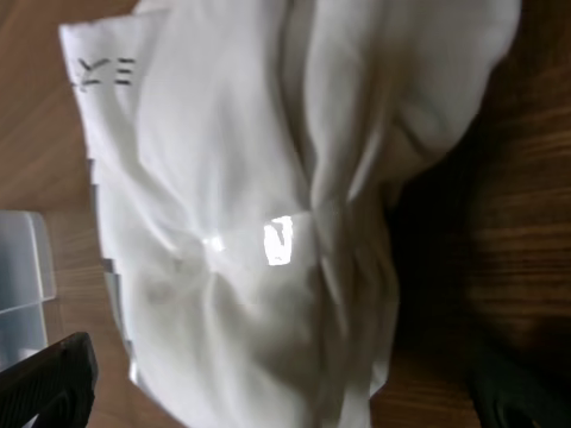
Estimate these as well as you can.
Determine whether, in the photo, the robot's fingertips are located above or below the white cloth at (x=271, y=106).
below
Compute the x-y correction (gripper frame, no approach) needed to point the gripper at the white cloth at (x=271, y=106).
left: 0.2 inches, up: 2.2 inches
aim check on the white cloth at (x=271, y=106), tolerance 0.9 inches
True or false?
false
